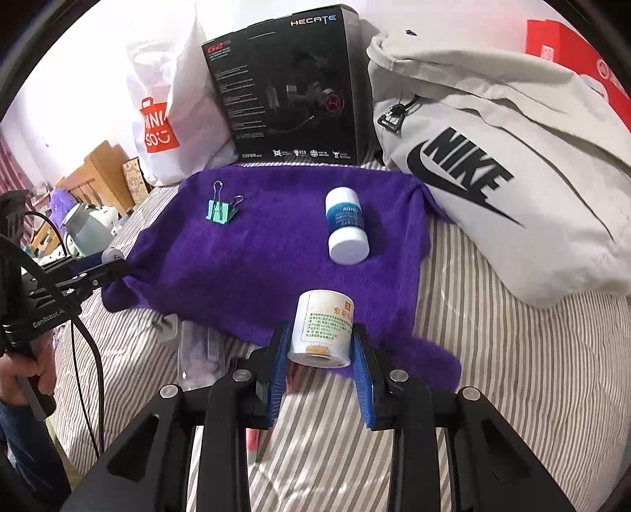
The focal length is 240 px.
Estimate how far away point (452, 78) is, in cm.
15.6
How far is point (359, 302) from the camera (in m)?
0.203
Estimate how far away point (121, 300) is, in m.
0.227
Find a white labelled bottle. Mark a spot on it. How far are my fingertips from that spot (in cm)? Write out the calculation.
Where the fingertips would meet: at (322, 334), depth ≈ 12.9 cm
White labelled bottle: at (323, 328), depth ≈ 10.2 cm
Ahead = object depth − fingertip depth = 10.2 − 12.9 = -2.7 cm
Right of the fingertips ≈ 0.0 cm
Down from the fingertips ≈ -1.0 cm
Straight-line distance = √(ahead² + right² + down²) = √((-2.7)² + 0.0² + (-1.0)²) = 2.9 cm
